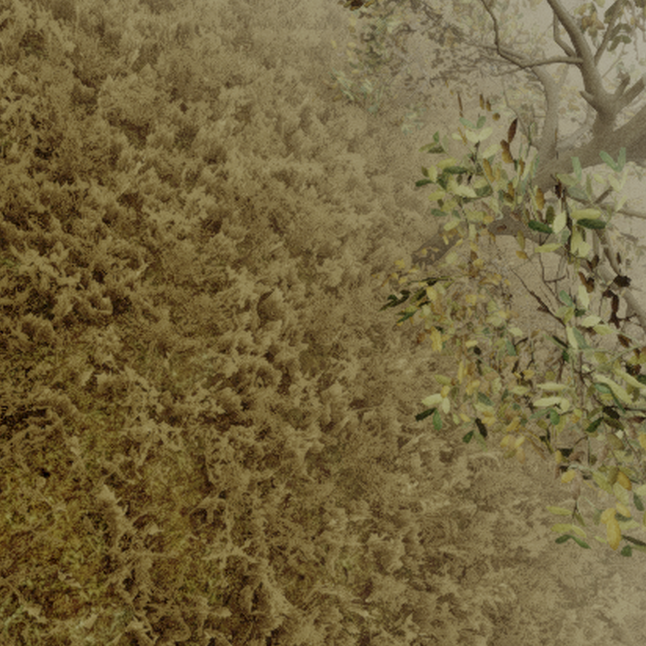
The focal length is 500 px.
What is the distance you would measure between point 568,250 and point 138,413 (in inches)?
153

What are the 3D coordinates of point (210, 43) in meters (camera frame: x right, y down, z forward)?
(-1.55, -3.83, 6.77)

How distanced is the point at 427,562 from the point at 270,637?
74.9 inches

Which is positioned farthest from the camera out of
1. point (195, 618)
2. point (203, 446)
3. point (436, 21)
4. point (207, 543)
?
point (436, 21)

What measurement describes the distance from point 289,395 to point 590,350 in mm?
3588

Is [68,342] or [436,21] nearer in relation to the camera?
[68,342]

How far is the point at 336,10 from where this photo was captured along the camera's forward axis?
9.25 m

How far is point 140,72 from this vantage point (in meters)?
6.16

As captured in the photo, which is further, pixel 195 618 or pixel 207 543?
pixel 207 543

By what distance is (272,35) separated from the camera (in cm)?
745

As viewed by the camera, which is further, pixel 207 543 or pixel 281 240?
pixel 281 240

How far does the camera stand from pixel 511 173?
976cm

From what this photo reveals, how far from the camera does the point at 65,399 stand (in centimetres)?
410

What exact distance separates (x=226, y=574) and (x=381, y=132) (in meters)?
6.82

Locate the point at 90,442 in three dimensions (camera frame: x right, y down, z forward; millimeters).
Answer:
(-2054, 1051, 4365)

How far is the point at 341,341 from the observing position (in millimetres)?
5742

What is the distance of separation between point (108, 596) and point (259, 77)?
624 centimetres

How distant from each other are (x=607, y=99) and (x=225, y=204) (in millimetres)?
3915

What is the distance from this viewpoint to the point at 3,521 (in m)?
3.83

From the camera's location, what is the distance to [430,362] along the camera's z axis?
6.63 metres

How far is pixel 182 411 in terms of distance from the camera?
4696mm

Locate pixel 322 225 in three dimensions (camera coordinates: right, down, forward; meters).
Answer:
(-0.02, -1.26, 6.43)

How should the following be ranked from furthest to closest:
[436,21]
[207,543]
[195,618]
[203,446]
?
[436,21] → [203,446] → [207,543] → [195,618]
